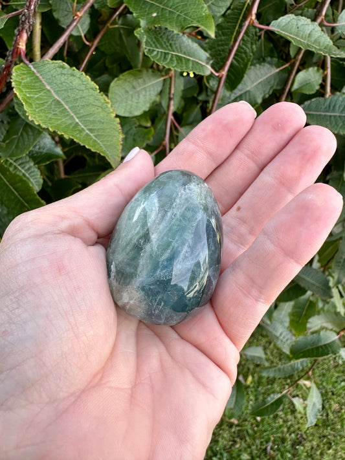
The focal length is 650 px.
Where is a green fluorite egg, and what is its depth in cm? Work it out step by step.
Position in the image: (166, 249)
Edges: (147, 321), (187, 171)
Size in pixels = √((187 − 147)² + (321 − 171)²) = 155 px
Actual size ≈ 5.9 cm
Depth = focal length × actual size / size in pixels = 650 × 5.9 / 155 = 24.7 cm
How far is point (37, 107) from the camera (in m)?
0.240
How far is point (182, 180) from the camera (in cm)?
24.8
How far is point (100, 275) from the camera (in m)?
0.249
